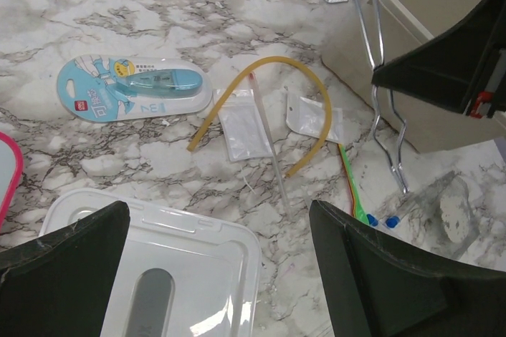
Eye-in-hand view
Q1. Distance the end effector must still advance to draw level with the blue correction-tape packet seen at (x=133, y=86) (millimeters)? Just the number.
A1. 203

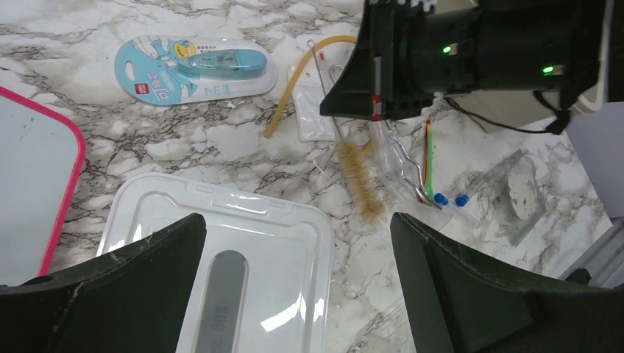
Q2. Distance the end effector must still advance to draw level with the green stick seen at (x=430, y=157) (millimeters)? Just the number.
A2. 235

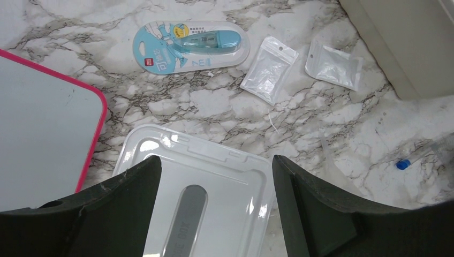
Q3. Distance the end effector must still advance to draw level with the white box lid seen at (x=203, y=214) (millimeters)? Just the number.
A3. 30

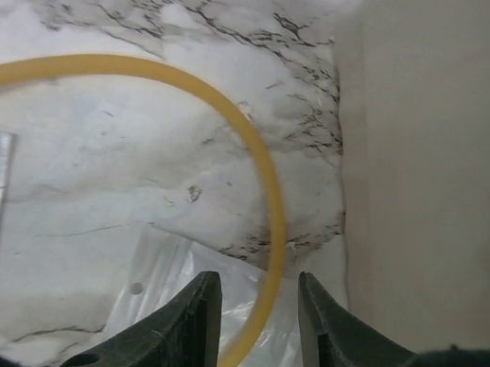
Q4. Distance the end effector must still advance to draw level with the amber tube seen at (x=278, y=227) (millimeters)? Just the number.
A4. 55

